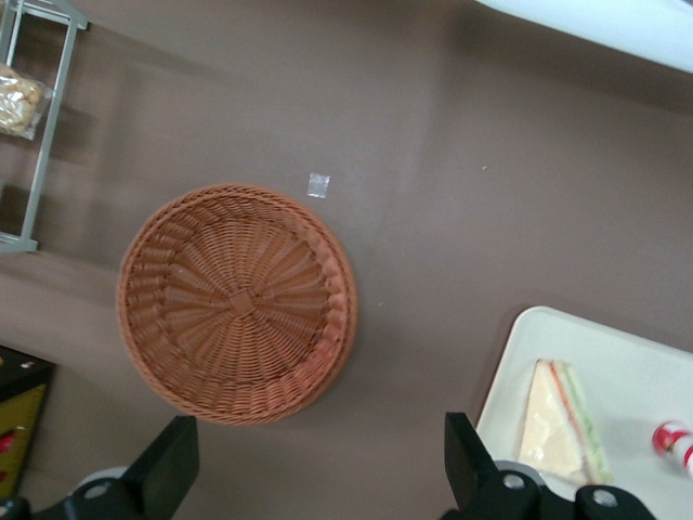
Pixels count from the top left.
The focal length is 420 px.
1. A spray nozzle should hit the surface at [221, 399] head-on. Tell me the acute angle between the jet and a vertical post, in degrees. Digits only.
56
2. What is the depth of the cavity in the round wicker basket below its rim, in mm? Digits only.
44
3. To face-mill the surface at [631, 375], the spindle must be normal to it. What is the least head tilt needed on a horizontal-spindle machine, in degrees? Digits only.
90
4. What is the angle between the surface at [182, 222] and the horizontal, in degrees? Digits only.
57
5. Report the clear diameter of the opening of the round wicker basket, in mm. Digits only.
274
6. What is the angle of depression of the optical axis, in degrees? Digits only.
87
